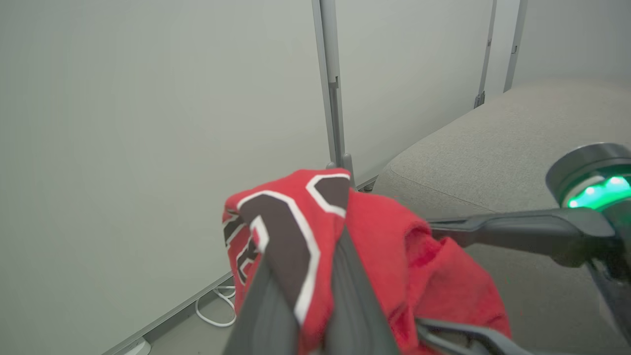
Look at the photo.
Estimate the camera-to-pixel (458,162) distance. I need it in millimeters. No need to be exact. 470 mm.
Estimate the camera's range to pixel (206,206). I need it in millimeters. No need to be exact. 573 mm.
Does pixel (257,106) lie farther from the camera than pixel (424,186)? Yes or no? Yes.
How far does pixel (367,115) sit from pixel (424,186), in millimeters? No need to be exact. 434 mm.
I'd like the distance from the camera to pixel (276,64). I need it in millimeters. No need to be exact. 579 mm.
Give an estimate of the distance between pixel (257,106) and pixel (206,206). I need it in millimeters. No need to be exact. 270 mm.
